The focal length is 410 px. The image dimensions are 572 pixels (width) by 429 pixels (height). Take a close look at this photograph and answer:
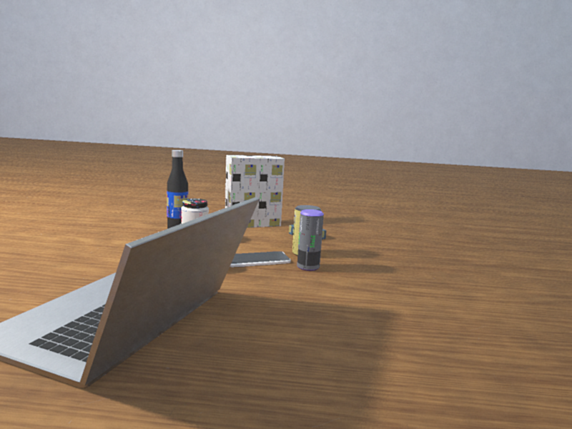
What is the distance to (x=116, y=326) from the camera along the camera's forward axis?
494 mm

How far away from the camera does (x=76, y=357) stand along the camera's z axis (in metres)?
0.545

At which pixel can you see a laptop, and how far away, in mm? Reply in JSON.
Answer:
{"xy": [134, 302], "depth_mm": 506}

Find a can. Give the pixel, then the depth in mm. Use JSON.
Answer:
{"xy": [309, 239], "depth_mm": 924}

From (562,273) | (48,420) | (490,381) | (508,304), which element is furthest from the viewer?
(562,273)

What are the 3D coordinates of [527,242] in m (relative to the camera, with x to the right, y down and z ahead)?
(0.759, 0.087, 1.303)

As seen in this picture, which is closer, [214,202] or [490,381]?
[490,381]

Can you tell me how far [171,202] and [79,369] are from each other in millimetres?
701

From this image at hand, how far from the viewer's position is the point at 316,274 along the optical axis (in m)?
0.924

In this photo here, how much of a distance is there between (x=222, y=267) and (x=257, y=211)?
0.553 meters

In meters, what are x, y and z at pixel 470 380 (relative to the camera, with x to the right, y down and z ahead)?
(0.252, 0.227, 0.565)

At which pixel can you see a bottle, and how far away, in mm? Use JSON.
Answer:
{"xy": [176, 189], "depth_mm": 1172}

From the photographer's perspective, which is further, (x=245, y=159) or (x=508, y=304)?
(x=245, y=159)

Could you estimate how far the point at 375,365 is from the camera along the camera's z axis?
0.590m

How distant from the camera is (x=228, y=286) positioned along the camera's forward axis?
835mm

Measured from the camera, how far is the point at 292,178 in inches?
95.93

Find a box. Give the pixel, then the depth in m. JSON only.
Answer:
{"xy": [258, 184], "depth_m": 1.267}

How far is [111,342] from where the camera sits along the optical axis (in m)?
0.503

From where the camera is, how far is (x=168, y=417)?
46.5 cm

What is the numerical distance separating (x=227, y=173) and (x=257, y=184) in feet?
0.337

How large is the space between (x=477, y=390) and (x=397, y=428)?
14.7 centimetres
